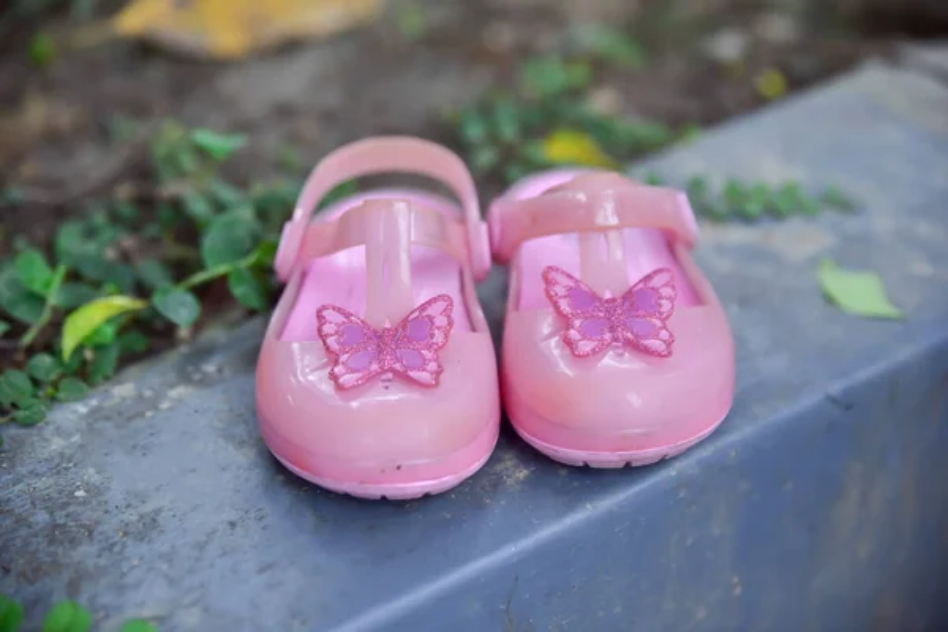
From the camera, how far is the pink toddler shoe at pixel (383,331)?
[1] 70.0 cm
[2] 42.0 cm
[2] 42.0 cm
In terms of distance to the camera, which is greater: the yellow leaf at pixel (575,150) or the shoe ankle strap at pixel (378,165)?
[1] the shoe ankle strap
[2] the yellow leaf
[2] the yellow leaf
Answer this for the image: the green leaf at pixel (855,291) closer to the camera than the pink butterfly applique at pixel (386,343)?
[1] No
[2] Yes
[1] No
